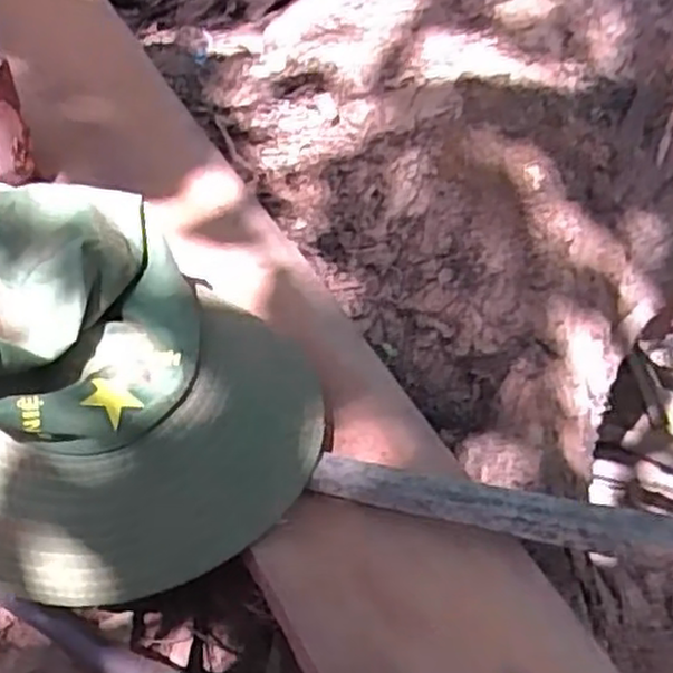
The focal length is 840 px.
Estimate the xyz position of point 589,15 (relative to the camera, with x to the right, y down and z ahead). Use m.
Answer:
(0.244, -0.319, 0.956)

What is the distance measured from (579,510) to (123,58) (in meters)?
0.67

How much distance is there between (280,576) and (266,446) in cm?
7.9

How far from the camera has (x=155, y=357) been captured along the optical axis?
0.49 m

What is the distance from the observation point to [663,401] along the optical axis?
1879 mm

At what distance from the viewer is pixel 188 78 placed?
0.96 meters

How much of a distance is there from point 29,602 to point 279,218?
1.374ft

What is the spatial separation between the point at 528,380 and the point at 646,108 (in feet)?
1.27

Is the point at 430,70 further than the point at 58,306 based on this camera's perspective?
Yes

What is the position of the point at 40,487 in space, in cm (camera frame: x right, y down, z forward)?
(-16.9, 8.6, 45.6)

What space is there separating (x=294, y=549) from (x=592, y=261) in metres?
0.46

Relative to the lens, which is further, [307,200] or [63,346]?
[307,200]

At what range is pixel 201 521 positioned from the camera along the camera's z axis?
49.1 cm

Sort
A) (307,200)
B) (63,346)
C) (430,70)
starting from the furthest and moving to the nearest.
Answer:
(430,70) → (307,200) → (63,346)

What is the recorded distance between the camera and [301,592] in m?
0.50

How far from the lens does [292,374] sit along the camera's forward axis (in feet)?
1.78

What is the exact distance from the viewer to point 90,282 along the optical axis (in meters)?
0.49

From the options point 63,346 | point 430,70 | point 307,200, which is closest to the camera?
point 63,346

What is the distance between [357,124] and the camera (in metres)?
0.86

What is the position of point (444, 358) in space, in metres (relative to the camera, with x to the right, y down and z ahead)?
(0.082, 0.020, 0.708)

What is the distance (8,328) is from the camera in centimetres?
48.0

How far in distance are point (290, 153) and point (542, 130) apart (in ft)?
0.74
